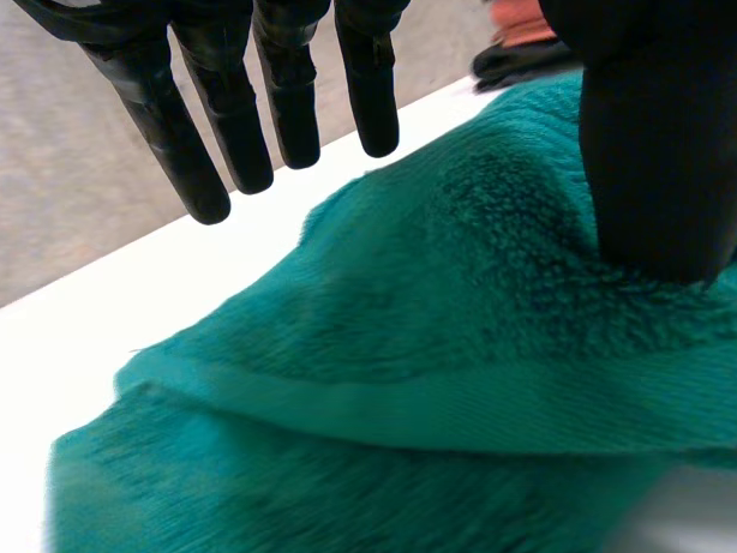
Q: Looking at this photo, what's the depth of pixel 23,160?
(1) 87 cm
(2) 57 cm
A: (2) 57 cm
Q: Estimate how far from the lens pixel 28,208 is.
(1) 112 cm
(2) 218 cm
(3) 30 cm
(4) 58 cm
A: (4) 58 cm
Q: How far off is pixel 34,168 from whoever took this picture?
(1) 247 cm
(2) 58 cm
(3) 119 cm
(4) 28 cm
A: (2) 58 cm
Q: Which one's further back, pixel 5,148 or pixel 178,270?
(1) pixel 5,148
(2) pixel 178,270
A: (1) pixel 5,148
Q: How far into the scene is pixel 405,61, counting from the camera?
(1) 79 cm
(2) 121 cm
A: (1) 79 cm
